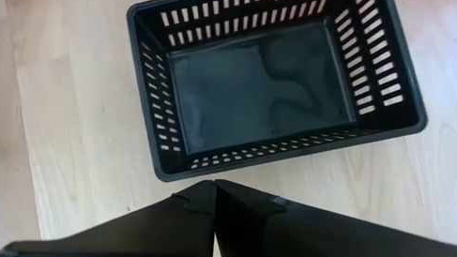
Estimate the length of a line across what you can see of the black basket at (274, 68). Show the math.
Physical span ≈ 15.3 cm
Edges: (140, 92), (404, 40)
Span in pixels = sqrt((404 - 140)^2 + (92 - 40)^2) = 269 px
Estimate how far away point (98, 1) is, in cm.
25.4
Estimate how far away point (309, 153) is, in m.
0.167
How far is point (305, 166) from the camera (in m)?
0.222
